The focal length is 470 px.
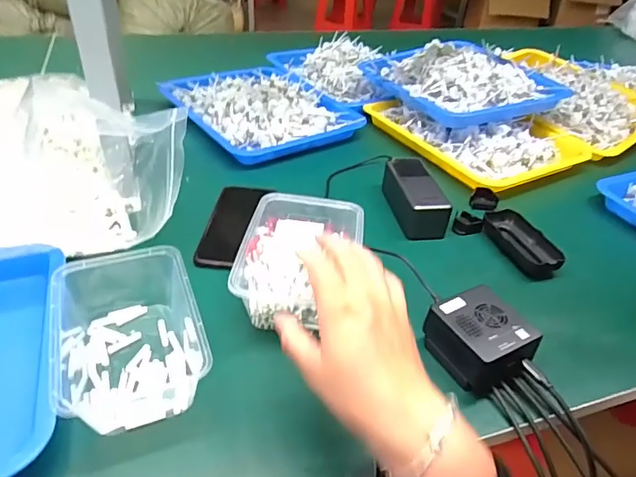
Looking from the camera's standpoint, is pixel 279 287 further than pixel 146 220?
No

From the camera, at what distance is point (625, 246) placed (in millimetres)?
619

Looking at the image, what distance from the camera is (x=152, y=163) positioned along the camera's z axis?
21.12 inches

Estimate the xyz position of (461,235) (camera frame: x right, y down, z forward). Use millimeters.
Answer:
(186, -4, 614)

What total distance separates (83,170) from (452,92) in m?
0.58

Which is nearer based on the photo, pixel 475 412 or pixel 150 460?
pixel 150 460

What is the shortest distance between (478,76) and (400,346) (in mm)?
630

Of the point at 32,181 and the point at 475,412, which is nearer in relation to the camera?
the point at 475,412

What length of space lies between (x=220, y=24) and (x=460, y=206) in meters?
1.72

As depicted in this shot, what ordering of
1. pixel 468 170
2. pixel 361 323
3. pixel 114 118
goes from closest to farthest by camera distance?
pixel 361 323 < pixel 114 118 < pixel 468 170

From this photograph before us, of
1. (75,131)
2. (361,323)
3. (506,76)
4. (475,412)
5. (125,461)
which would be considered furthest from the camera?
(506,76)

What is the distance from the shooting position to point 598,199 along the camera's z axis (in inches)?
27.08

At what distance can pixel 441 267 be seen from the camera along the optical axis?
1.985ft

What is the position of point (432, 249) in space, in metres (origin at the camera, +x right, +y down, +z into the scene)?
(0.149, 0.014, 0.614)

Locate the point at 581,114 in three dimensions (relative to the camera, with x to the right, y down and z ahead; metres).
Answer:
(0.476, -0.224, 0.854)

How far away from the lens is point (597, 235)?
62.3 centimetres

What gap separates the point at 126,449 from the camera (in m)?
0.37

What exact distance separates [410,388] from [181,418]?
0.20 meters

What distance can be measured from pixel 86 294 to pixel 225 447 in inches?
10.03

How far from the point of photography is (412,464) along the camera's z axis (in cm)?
27.3

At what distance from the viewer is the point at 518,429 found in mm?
400

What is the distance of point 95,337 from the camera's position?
0.44 meters

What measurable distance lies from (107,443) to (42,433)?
1.86 inches
